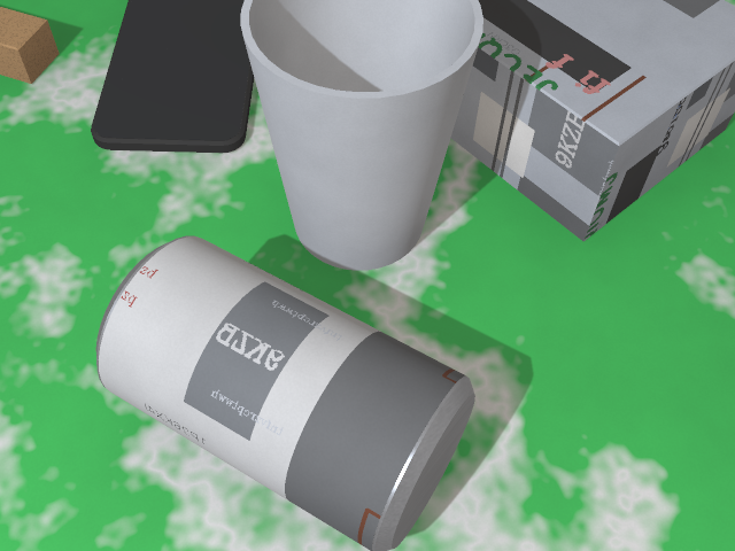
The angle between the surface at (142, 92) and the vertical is 90 deg.
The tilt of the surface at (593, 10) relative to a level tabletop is 0 deg.
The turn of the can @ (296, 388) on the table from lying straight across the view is 31 deg.
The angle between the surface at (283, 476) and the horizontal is 73 deg.
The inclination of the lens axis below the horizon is 55 deg.
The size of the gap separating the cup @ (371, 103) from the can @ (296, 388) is 3.6 cm.
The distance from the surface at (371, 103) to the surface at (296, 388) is 9.5 cm.
